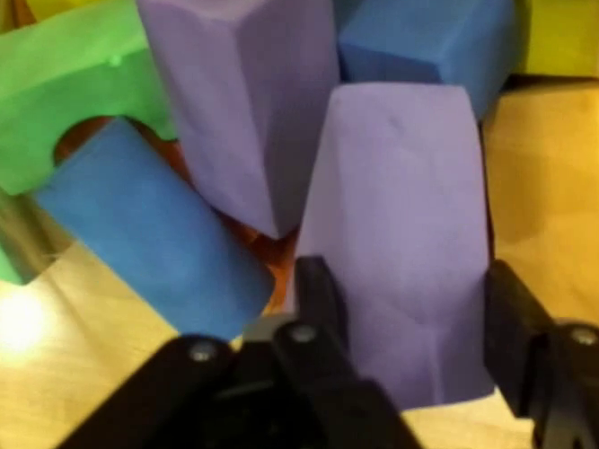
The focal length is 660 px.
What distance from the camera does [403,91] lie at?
6.18 inches

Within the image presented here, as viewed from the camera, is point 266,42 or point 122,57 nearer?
point 266,42

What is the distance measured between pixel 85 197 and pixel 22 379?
169 mm

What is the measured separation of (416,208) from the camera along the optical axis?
0.15 meters

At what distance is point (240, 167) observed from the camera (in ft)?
0.61

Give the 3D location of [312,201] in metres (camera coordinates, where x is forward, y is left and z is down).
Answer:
(0.167, -0.003, -0.006)

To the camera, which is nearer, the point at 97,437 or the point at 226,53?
the point at 97,437

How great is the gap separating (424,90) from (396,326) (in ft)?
0.18

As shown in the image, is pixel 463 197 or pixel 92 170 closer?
pixel 463 197

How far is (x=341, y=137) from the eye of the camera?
0.15 metres

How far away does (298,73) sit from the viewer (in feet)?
0.56

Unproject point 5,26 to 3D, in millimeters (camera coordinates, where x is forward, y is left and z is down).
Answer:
(232, 104, -70)

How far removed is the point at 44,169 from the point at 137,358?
13.3cm

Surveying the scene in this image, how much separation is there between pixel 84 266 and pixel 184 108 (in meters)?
0.15

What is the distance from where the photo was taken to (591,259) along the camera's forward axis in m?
0.21

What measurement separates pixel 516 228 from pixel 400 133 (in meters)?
0.08

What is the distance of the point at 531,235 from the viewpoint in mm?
216

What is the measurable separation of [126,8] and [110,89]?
2.6cm

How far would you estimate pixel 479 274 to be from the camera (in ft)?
0.52

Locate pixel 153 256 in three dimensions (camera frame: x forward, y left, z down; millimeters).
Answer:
(209, 47, 10)

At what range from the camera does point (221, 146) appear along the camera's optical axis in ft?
0.61

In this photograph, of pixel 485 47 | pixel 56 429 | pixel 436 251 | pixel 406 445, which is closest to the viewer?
pixel 406 445

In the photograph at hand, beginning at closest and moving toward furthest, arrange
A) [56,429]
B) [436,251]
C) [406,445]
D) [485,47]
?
[406,445]
[436,251]
[485,47]
[56,429]
